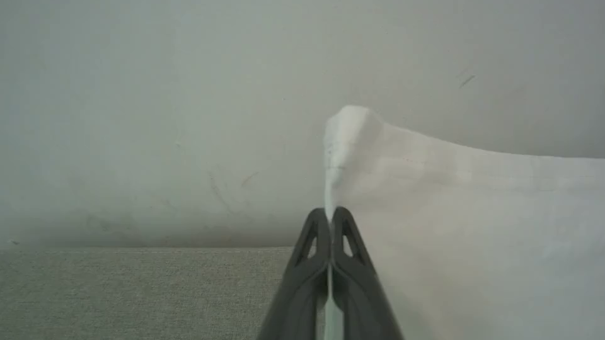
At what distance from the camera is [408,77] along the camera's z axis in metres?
0.250

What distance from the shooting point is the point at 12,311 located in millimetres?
247

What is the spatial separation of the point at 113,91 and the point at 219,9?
0.413 feet

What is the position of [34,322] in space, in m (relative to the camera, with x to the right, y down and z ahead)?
(-0.195, 0.111, 0.238)

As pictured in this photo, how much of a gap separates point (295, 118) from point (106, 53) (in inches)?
6.25

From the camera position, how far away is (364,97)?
26.7cm

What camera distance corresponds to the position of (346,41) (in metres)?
0.238

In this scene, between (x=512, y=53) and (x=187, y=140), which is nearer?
(x=512, y=53)

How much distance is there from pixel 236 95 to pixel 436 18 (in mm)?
174

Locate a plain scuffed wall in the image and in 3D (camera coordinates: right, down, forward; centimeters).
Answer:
(128,48), at (-13.6, -9.7, 25.9)

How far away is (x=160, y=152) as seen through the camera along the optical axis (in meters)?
0.328

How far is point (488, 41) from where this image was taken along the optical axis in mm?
224

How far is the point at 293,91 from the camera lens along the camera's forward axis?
27.0 cm

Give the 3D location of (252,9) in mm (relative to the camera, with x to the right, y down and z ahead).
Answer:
(-36, -117, 231)

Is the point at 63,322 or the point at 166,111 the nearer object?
the point at 63,322

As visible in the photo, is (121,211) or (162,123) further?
(121,211)

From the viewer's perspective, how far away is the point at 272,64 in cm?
25.6
